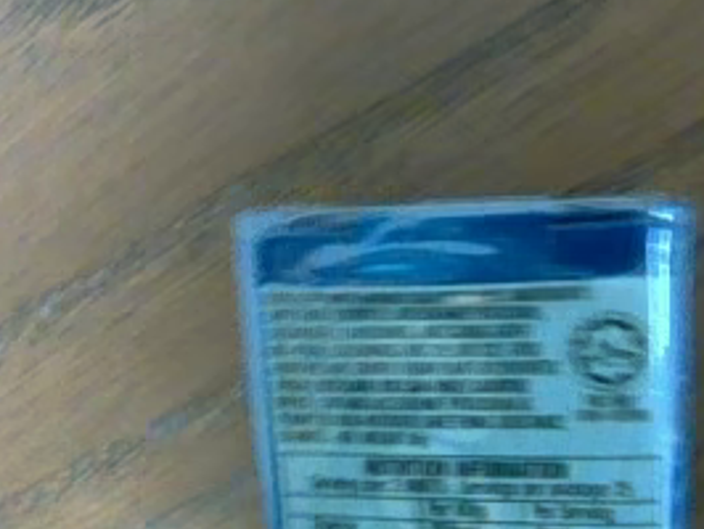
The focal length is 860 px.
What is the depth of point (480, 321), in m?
0.074
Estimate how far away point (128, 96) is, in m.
0.096
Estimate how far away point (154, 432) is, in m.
0.104
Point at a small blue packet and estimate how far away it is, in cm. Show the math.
Pixel: (469, 326)
Endpoints: (268, 519), (684, 519)
Span in pixels = 684 - 268 = 416 px
Real span: about 3.9 cm
Depth = focal length * real span / span in pixels = 860 * 3.9 / 416 = 8.1 cm
